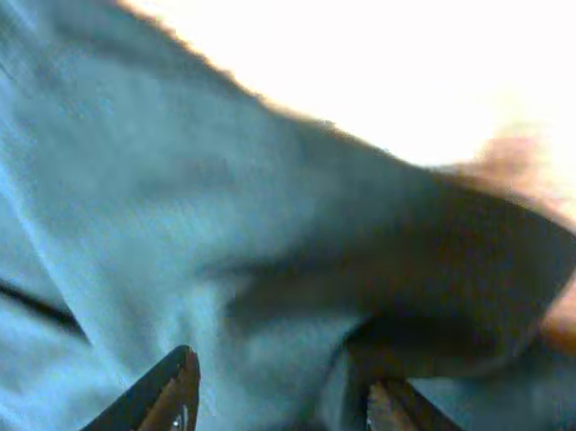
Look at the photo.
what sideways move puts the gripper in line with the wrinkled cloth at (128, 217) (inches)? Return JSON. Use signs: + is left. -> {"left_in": 2.3}
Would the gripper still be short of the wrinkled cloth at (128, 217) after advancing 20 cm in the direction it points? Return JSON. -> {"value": false}
